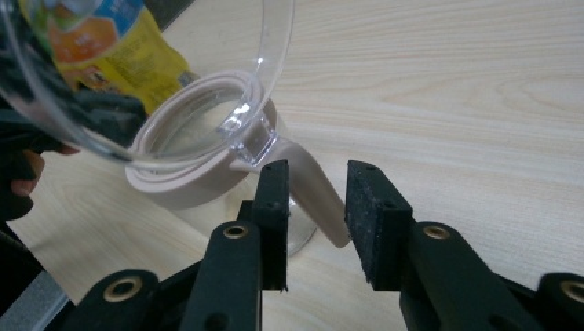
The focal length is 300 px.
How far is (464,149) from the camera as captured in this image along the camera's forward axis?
0.595 feet

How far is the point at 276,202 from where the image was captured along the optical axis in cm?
7.4

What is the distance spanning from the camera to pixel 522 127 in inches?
6.89

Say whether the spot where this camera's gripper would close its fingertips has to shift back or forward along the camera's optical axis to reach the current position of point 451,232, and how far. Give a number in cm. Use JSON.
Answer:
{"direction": "back", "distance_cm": 4.3}

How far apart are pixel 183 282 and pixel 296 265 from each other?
0.406 ft

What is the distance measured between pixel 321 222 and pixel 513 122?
0.14m

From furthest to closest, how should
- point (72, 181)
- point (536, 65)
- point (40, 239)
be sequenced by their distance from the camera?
1. point (72, 181)
2. point (40, 239)
3. point (536, 65)

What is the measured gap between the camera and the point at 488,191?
0.16 m

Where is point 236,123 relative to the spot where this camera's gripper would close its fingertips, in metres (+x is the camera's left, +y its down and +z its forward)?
(0.032, -0.024, 0.015)

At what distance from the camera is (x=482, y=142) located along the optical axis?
0.589 feet

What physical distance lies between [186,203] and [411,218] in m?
0.10

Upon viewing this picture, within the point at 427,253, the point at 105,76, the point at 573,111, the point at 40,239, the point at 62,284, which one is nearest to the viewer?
the point at 427,253

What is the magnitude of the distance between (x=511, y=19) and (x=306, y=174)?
0.24 meters

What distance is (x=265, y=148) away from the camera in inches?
4.12

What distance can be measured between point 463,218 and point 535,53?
0.445 ft

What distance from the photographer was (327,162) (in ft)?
0.72

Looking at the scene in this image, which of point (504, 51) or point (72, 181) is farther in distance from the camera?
point (72, 181)

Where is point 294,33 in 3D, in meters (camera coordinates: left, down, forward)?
(-0.003, -0.158, 0.359)

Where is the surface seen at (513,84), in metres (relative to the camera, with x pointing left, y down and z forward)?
(-0.145, -0.053, 0.195)

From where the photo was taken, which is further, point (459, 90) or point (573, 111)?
point (459, 90)

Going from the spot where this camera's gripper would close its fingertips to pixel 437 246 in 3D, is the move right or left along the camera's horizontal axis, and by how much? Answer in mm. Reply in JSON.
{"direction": "right", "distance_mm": 23}

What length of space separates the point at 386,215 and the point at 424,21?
0.869 ft

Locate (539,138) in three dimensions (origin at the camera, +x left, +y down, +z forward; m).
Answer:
(-0.139, -0.015, 0.167)

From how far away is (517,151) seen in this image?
0.17m

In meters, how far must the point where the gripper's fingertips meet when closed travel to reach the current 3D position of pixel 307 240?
0.09

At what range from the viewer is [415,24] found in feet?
0.90

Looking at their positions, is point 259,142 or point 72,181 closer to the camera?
point 259,142
